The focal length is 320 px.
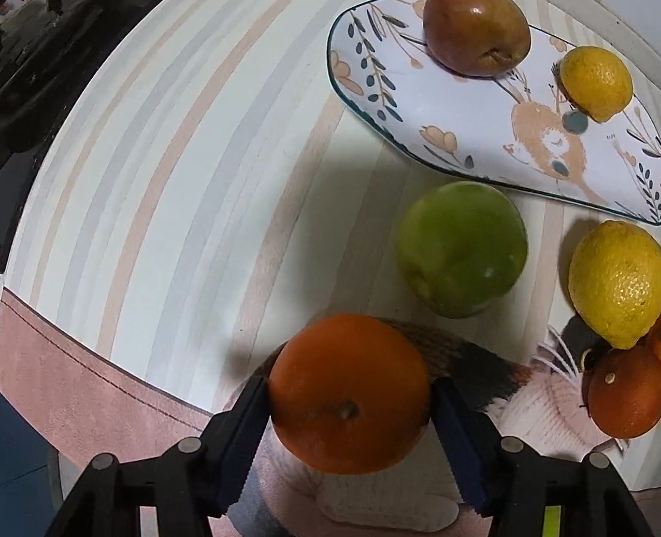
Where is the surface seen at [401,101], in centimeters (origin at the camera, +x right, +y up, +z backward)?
(3.8, 9.3, -15.7)

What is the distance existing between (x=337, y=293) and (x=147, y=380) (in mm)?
111

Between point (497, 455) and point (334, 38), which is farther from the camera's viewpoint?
point (334, 38)

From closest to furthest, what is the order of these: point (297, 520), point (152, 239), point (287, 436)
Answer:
point (287, 436) → point (297, 520) → point (152, 239)

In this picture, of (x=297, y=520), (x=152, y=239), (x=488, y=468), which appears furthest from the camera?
(x=152, y=239)

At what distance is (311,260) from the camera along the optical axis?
0.151 meters

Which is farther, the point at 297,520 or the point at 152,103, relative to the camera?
the point at 152,103

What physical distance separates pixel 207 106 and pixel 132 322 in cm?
13.3

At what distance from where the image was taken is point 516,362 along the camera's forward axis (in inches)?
5.53

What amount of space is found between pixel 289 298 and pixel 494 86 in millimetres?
183

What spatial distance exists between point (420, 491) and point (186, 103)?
26.3 centimetres

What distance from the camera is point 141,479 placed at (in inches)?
2.31

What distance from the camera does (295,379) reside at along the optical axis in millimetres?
97

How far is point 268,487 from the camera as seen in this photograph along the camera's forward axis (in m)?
0.131

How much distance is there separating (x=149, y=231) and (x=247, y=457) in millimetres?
129

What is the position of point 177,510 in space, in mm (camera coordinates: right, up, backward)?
(-33, -49, -46)

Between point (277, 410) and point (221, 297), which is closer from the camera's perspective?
point (277, 410)

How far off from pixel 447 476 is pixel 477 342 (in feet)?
0.238

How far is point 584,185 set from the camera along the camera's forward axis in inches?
5.77

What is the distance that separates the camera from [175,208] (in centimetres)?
15.7

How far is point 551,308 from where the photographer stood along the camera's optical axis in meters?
0.145

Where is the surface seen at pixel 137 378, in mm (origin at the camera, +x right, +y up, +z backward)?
(-105, -56, -141)

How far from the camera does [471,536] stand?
0.121 m
